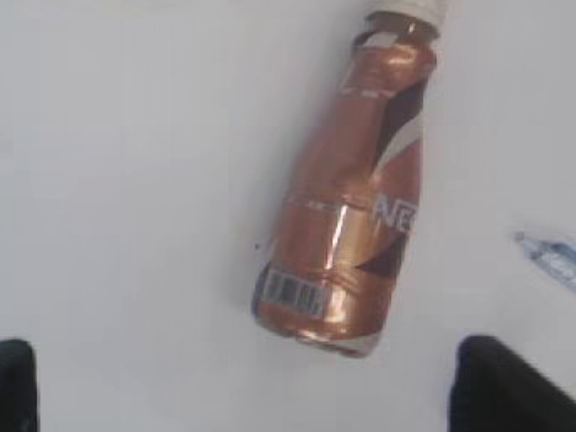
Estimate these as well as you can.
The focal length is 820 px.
- Please report how much more distance separates the camera from the spot at pixel (424, 281) than from the spot at pixel (403, 217). Answer in a sentence.
- The difference in camera distance, the spot at pixel (424, 281) minus the spot at pixel (403, 217), is 53 millimeters.
- Please report how much more distance separates the camera from the spot at pixel (471, 133) than from the spot at pixel (366, 269). Answer in a sentence.
- The difference in camera distance, the spot at pixel (471, 133) minus the spot at pixel (366, 269), is 61 millimeters.
- Please report how much more distance separates the camera from the spot at pixel (254, 268) than from the spot at pixel (548, 426). Answer in a sentence.
- The difference in camera distance, the spot at pixel (254, 268) minus the spot at pixel (548, 426), is 295 millimeters.
- I'm wondering how far the spot at pixel (254, 268) is from the spot at pixel (471, 133). Answer in a sentence.
- The segment joining the spot at pixel (471, 133) and the spot at pixel (254, 268) has a length of 122 millimeters.
- Tell me the distance from the viewpoint to the spot at pixel (282, 111). Answer in a sentence.
- In this image, the depth of the spot at pixel (282, 111) is roughly 389 millimeters.
- How far is the spot at pixel (548, 426) from the spot at pixel (282, 111)? Answer in a sentence.
- The distance separating the spot at pixel (548, 426) and the spot at pixel (282, 111) is roughly 305 millimeters.
